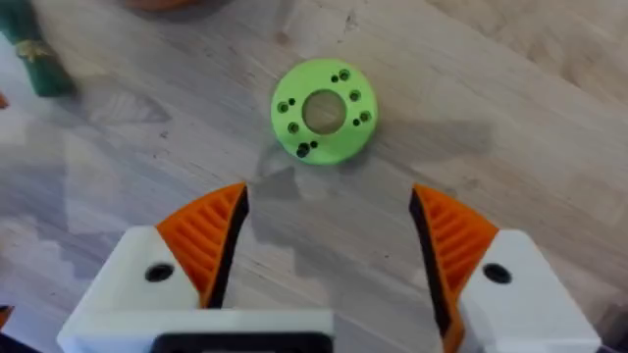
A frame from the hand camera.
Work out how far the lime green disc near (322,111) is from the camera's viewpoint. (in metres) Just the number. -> 0.313
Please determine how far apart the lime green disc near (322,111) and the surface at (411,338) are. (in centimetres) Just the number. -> 22.6
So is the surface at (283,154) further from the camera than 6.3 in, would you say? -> Yes
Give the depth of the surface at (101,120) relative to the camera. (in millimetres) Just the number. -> 319
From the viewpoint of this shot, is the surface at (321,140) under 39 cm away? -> Yes
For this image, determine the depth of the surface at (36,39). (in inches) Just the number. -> 12.1
